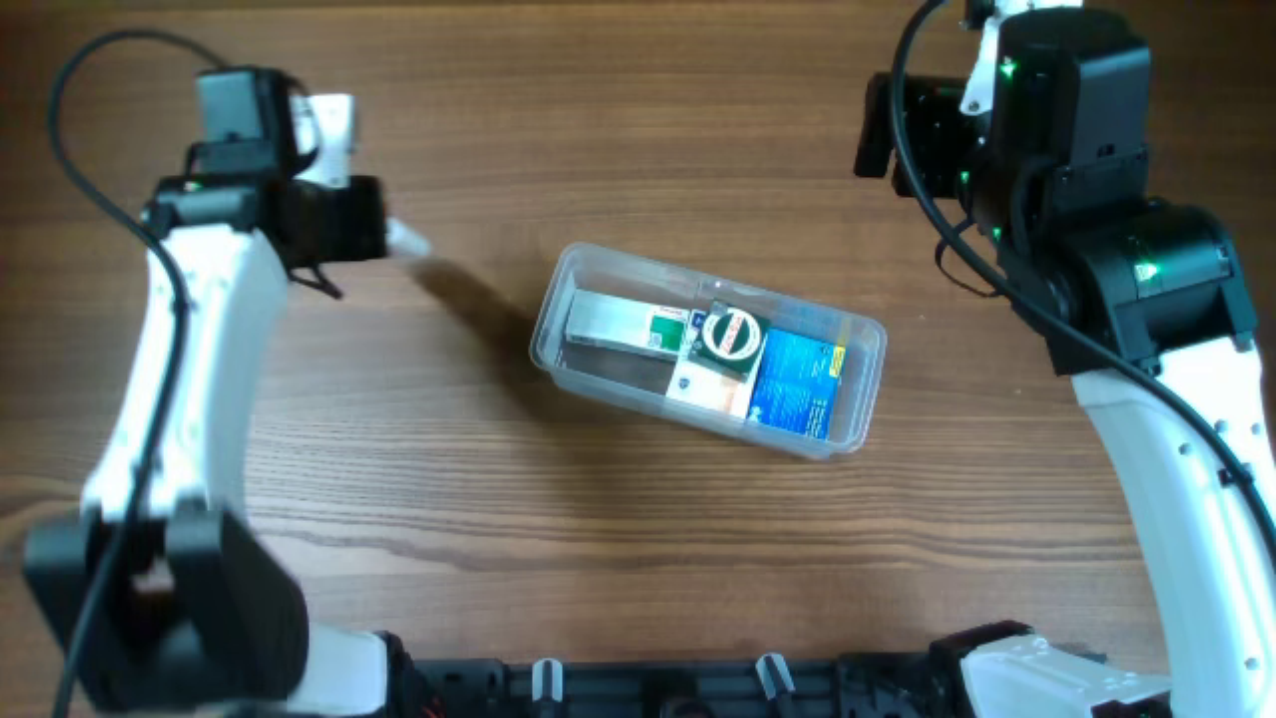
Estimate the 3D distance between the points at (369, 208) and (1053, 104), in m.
0.50
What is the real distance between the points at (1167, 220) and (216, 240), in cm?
48.8
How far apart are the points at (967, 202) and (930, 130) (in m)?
0.05
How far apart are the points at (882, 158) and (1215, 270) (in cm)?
22.4
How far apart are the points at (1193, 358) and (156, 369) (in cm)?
49.0
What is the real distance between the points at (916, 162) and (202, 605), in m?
0.46
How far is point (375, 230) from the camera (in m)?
0.71
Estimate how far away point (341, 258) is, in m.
0.72
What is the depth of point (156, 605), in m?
0.45
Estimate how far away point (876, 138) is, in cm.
56.2
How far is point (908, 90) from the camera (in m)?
0.55
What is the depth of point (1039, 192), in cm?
44.6
